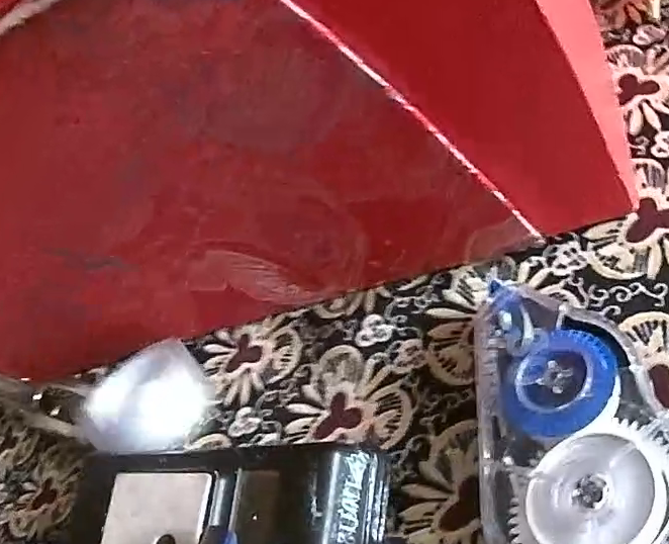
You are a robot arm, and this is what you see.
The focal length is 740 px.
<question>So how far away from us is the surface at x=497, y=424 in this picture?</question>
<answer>0.163 m</answer>
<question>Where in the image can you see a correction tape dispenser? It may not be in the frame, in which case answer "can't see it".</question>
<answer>x=585, y=454</answer>
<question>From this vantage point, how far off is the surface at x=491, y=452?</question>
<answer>0.161 m</answer>
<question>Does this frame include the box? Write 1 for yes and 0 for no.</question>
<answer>1</answer>
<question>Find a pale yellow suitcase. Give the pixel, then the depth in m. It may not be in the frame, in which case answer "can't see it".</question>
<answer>can't see it</answer>
